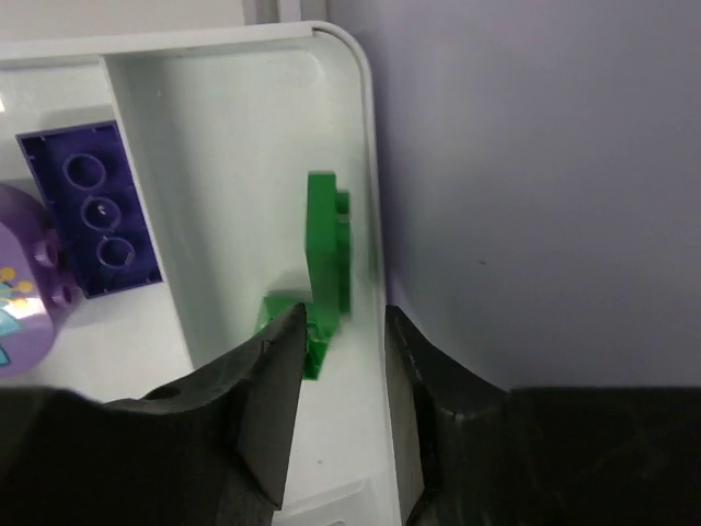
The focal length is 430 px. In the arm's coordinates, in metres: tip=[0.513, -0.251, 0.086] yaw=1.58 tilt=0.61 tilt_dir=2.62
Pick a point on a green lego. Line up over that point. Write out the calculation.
Green lego: pixel (326, 259)
Going straight down, the gripper lands at: (327, 289)
Offset right in the picture ≈ -0.001 m
Offset up in the picture ≈ 0.014 m
Picture right, in the arm's axes = (cos(yaw), sin(yaw)) = (cos(1.58), sin(1.58)) = (-0.009, 1.000)
Picture up, in the arm's axes = (-sin(yaw), cos(yaw)) = (-1.000, -0.009)
Move = offset right × picture right + offset up × picture up = -0.001 × (-0.009, 1.000) + 0.014 × (-1.000, -0.009) = (-0.014, -0.001) m
Target = tip + move = (0.513, -0.251) + (-0.014, -0.001) = (0.499, -0.252) m
Length of the move = √((-0.014)² + (-0.001)²) = 0.014 m
Lined up to begin with (within 0.02 m)? 0.014 < 0.02, so yes
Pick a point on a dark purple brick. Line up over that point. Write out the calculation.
Dark purple brick: pixel (94, 209)
Going straight down, the gripper lands at: (327, 289)
Offset right in the picture ≈ -0.081 m
Offset up in the picture ≈ 0.032 m
Picture right, in the arm's axes = (cos(yaw), sin(yaw)) = (cos(1.58), sin(1.58)) = (-0.009, 1.000)
Picture up, in the arm's axes = (-sin(yaw), cos(yaw)) = (-1.000, -0.009)
Move = offset right × picture right + offset up × picture up = -0.081 × (-0.009, 1.000) + 0.032 × (-1.000, -0.009) = (-0.031, -0.081) m
Target = tip + move = (0.513, -0.251) + (-0.031, -0.081) = (0.482, -0.332) m
Length of the move = √((-0.031)² + (-0.081)²) = 0.087 m
Lined up to begin with (within 0.02 m)? 0.087 ≥ 0.02, so no
